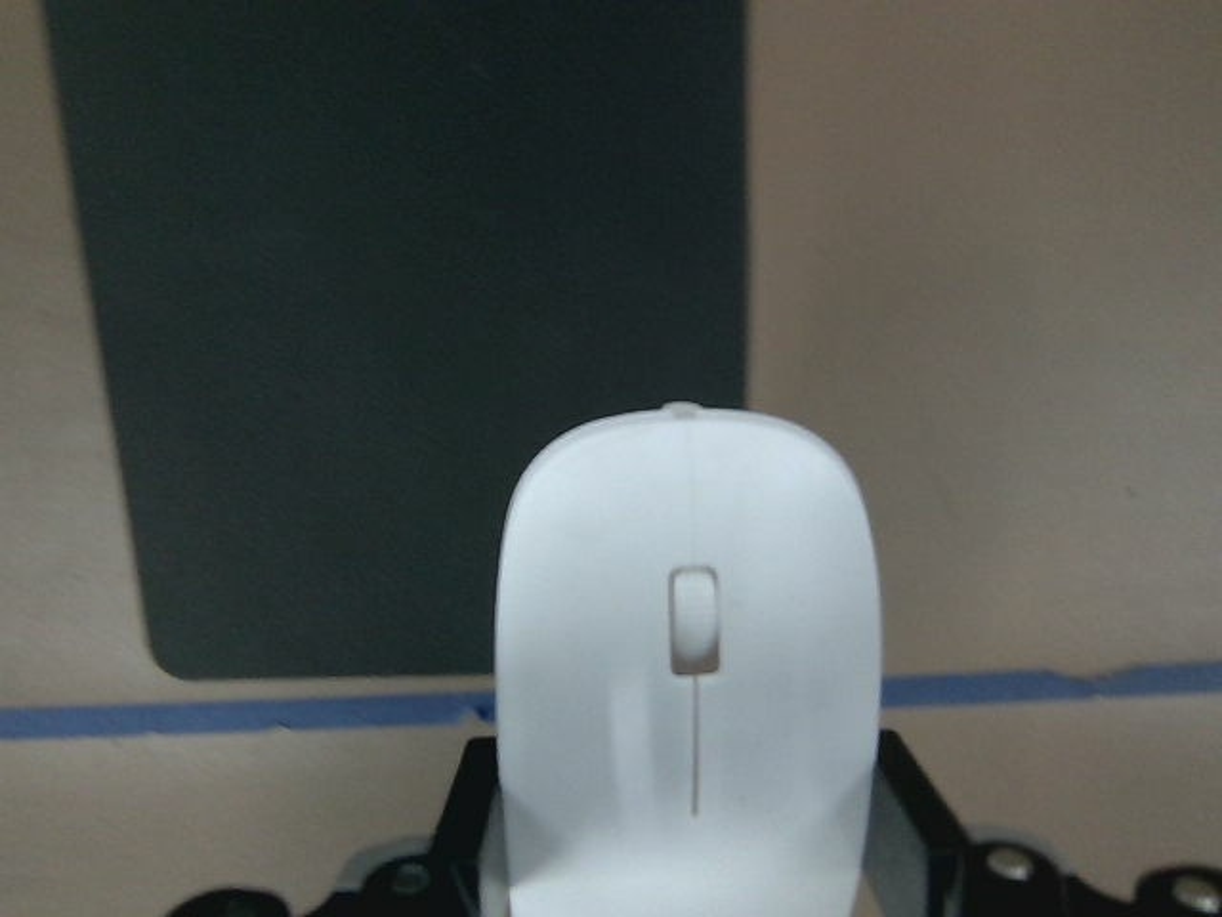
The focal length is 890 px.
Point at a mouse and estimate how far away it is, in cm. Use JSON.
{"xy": [690, 644], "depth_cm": 13.2}
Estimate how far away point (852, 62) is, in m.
0.210
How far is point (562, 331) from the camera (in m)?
0.221
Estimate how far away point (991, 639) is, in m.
0.249
